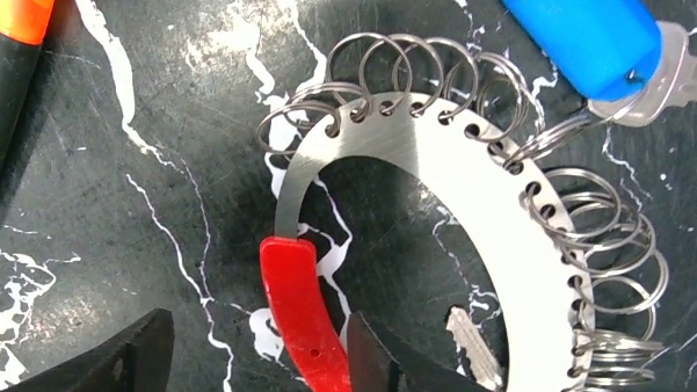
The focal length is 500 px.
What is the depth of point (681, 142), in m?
0.135
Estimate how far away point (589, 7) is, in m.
0.120
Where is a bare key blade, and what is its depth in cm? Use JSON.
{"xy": [477, 350], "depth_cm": 16.6}
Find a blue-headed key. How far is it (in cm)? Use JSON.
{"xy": [593, 24], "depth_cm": 12.1}
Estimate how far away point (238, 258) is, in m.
0.164
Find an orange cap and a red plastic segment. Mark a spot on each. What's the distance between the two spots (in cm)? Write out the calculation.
Orange cap: pixel (7, 2), depth: about 12.6 cm
Red plastic segment: pixel (307, 318), depth: about 16.2 cm
Offset across the image: about 11.4 cm
Depth offset = 16.2 - 12.6 = 3.6 cm
Distance = sqrt(offset across the image^2 + depth offset^2) = sqrt(11.4^2 + 3.6^2) = 12.0 cm
